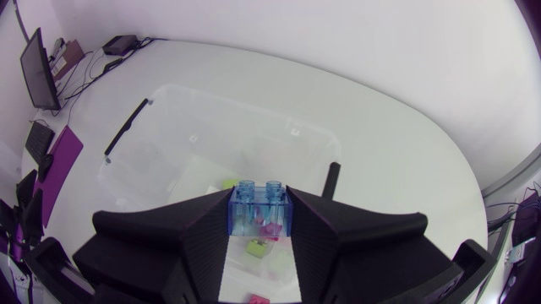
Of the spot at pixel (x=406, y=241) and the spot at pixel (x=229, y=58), the spot at pixel (x=406, y=241) is higher.
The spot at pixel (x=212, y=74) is 0.0cm above the table.
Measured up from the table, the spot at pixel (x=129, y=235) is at 31.7cm.
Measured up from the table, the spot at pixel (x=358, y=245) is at 31.4cm.
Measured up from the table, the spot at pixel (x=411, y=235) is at 31.4cm.
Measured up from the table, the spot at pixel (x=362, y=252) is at 31.2cm.
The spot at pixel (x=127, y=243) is 31.5cm above the table.
